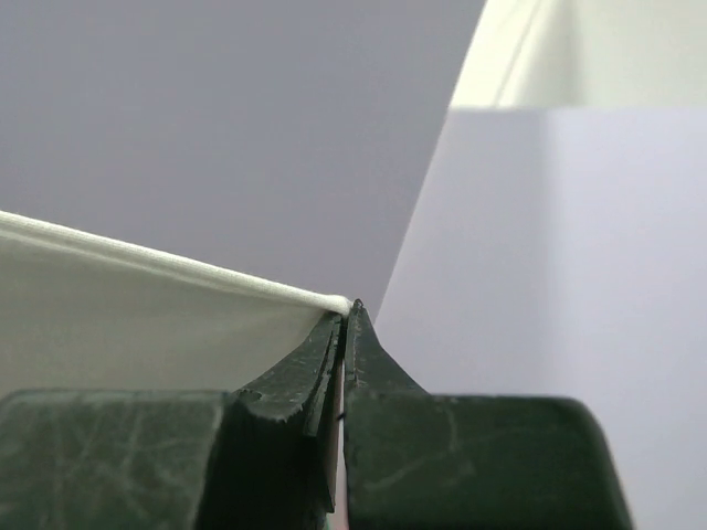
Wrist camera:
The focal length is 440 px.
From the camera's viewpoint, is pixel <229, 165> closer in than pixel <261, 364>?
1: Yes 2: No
2

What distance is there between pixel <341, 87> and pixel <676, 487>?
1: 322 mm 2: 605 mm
2

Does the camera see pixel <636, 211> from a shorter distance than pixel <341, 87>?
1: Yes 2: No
1

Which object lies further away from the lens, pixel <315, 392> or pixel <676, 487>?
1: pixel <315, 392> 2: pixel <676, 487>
2

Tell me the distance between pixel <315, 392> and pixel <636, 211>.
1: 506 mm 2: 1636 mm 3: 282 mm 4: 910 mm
1

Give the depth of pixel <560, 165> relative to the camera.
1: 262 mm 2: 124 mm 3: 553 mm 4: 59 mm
3

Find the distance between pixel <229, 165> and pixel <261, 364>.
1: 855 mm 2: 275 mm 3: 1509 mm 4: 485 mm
4

